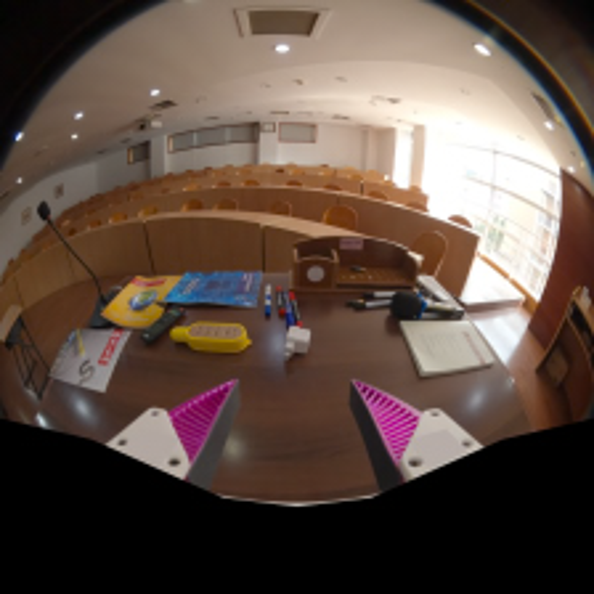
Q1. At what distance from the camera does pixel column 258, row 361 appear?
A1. 454 mm

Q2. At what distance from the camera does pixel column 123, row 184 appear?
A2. 5446 mm

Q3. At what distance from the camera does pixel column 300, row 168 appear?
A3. 4849 mm

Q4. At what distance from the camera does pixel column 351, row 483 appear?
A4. 245 mm

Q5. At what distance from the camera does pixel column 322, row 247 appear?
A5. 719 mm

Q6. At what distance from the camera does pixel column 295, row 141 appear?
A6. 5791 mm

